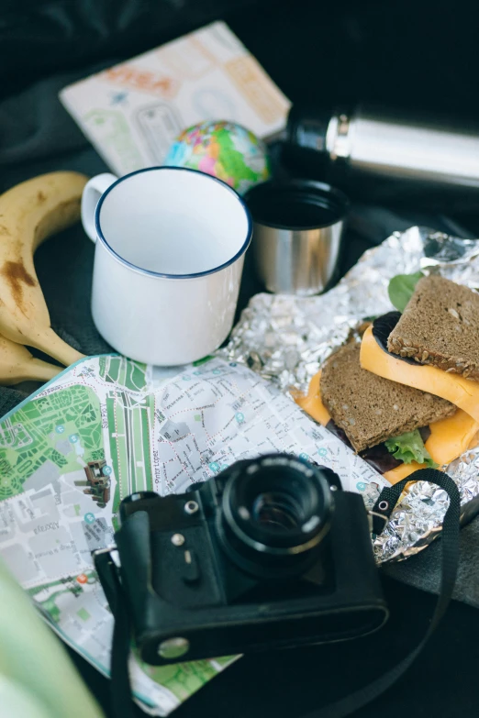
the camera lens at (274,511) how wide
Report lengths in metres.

For the camera lens at (274,511), the width is 0.058 m.

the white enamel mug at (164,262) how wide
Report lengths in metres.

For the white enamel mug at (164,262), the width is 0.088 m.

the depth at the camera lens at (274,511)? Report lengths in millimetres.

The depth of the camera lens at (274,511) is 537 mm.

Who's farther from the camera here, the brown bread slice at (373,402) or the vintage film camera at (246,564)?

Measured from the camera, the farther of the brown bread slice at (373,402) and the vintage film camera at (246,564) is the brown bread slice.

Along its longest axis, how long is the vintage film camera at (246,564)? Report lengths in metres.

Along its longest axis, the vintage film camera at (246,564) measures 0.130 m.

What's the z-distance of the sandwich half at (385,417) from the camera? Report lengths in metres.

The camera sees the sandwich half at (385,417) at a depth of 0.645 m.

